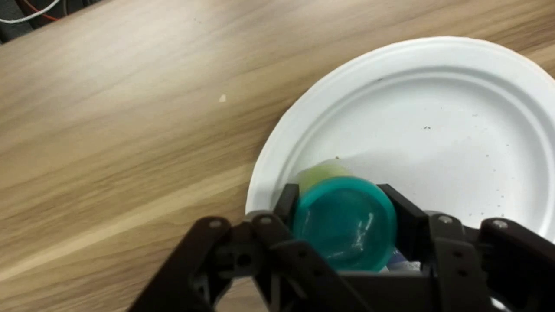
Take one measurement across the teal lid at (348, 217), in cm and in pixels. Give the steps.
Real size ~ 4.9 cm
Opposite edges: (294, 212), (396, 222)
Size in pixels = sqrt((396 - 294)**2 + (222 - 212)**2) = 102 px
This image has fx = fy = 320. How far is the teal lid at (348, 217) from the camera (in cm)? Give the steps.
Distance = focal length * real size / size in pixels = 320 * 4.9 / 102 = 15.4 cm
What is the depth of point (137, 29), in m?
0.18
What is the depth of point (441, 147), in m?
0.21
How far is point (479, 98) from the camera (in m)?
0.20
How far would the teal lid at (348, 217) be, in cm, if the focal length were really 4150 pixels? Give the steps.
Distance = focal length * real size / size in pixels = 4150 * 4.9 / 102 = 199.4 cm
